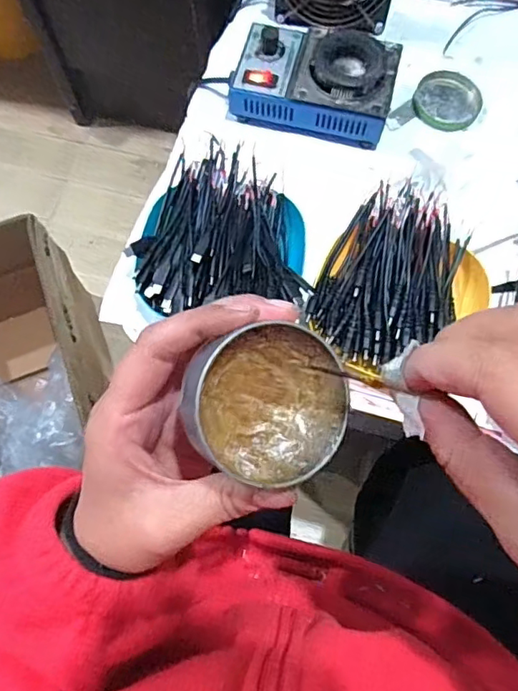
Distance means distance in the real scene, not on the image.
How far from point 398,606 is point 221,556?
0.143 metres

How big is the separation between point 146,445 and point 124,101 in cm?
103.3

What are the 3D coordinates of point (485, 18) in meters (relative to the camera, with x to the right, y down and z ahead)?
(0.242, -0.350, 0.587)

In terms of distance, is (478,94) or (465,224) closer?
(465,224)

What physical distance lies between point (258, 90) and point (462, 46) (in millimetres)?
241

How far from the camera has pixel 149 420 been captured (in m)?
0.236

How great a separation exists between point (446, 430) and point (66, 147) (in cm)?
118.2

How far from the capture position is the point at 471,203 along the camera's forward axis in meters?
0.499

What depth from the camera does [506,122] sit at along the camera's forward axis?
0.553 metres

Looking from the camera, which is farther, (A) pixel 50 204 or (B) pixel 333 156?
(A) pixel 50 204

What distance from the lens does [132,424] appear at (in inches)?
8.98

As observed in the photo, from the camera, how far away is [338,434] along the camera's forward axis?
0.223 m

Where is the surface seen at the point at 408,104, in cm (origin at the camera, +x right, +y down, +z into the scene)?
(15.1, -24.4, 55.4)

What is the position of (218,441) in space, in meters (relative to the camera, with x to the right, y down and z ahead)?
(-0.016, 0.038, 0.217)

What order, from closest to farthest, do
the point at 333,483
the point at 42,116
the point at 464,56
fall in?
the point at 464,56
the point at 333,483
the point at 42,116

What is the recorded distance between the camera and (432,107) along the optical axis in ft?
1.816

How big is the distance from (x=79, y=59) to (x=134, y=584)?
3.453 ft

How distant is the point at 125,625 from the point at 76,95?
111.9 centimetres

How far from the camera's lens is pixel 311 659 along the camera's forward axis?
0.270 meters

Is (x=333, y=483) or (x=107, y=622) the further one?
(x=333, y=483)

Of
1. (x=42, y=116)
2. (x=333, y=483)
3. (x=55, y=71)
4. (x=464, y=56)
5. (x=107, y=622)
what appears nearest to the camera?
(x=107, y=622)

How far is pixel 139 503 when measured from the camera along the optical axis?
0.235 m

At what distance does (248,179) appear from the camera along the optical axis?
0.477 m
